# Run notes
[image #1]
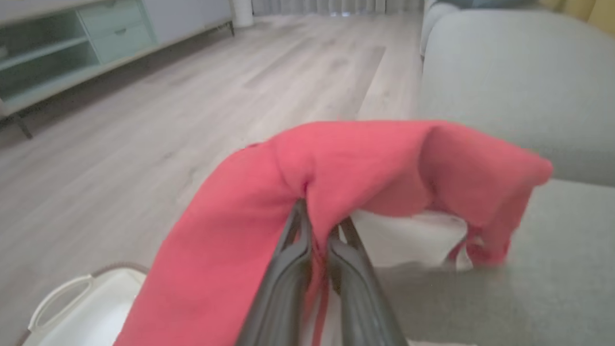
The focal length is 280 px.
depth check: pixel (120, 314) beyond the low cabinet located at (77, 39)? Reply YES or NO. NO
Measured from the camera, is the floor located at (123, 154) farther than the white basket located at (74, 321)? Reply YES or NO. YES
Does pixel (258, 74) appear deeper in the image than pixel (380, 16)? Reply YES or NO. NO
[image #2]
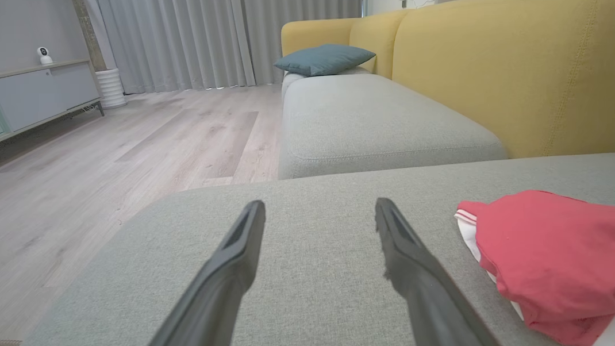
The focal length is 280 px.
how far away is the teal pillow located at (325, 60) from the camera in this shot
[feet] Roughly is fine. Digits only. 5
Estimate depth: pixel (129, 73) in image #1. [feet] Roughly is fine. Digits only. 7
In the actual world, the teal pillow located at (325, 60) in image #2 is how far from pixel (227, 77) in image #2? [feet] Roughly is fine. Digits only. 8
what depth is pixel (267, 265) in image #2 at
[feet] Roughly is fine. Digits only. 1
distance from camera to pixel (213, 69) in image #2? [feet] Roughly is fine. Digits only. 12
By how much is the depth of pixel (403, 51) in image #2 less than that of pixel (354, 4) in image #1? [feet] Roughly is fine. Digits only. 6
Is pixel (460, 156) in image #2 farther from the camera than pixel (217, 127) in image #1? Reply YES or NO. NO
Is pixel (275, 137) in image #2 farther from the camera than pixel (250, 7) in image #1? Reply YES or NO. NO
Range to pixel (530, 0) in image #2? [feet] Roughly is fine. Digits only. 2
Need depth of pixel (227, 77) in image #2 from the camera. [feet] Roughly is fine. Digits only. 12
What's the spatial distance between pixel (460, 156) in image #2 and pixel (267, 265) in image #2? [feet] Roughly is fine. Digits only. 2
